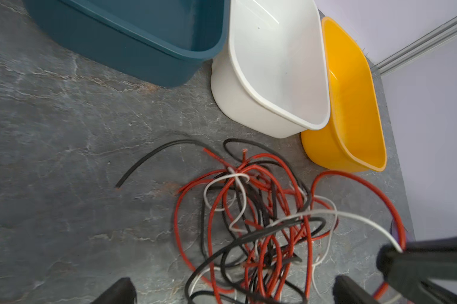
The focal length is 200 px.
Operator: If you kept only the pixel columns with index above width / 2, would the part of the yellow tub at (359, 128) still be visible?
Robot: yes
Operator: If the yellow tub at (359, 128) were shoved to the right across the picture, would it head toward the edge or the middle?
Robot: the edge
